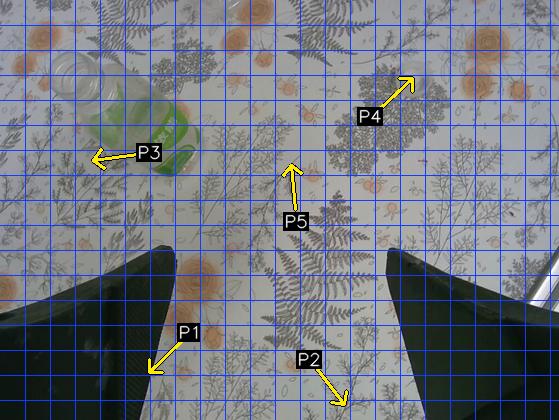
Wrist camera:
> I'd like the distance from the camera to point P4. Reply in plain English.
It's 34 centimetres away.
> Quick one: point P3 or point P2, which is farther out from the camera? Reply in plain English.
Probably point P3.
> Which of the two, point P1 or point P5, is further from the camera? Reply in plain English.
I'd go with point P5.
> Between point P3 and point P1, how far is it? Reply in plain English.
It's about 31 centimetres.
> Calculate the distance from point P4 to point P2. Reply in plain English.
About 32 centimetres.
